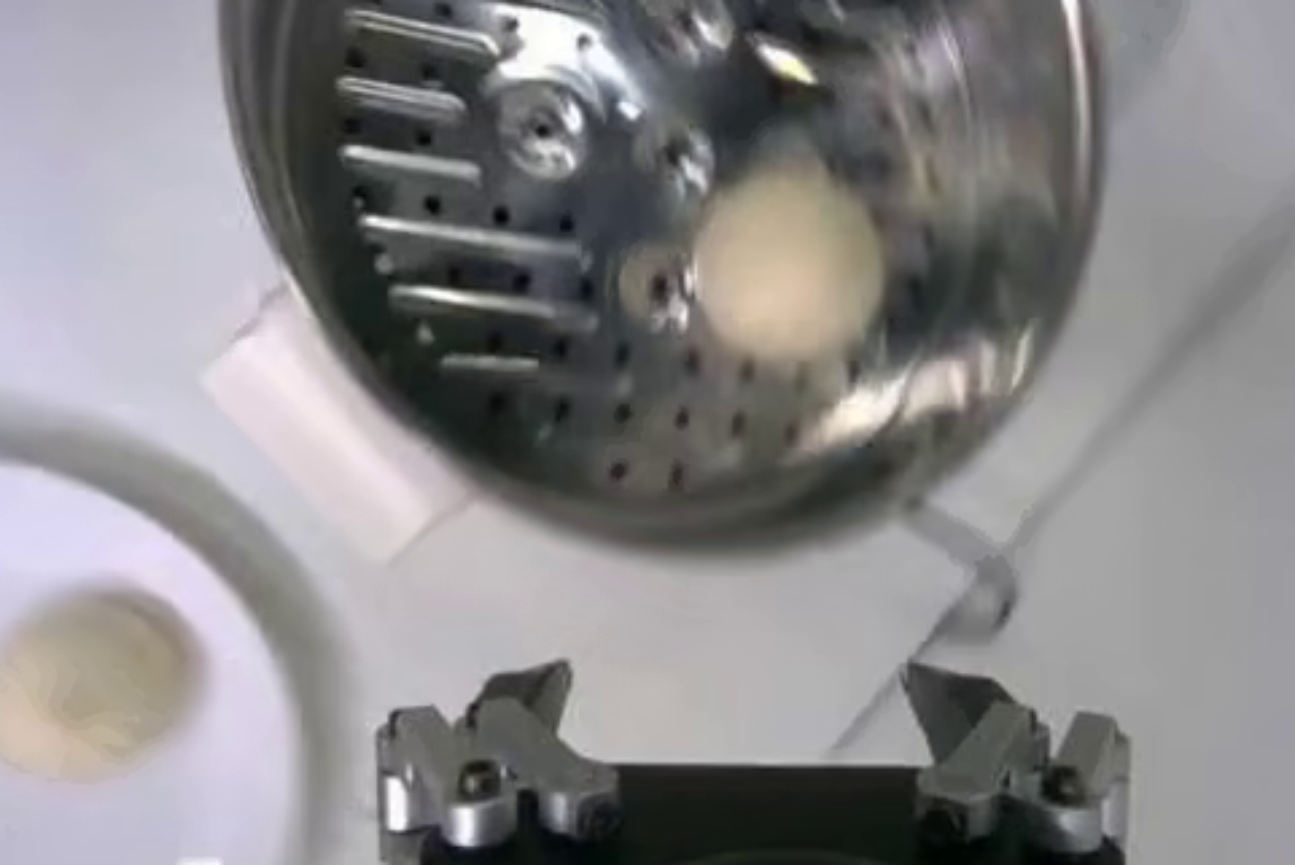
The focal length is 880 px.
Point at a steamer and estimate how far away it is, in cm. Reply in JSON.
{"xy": [502, 270], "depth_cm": 33.2}
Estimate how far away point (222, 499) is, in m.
0.434
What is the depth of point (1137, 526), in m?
0.623
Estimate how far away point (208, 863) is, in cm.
43.9
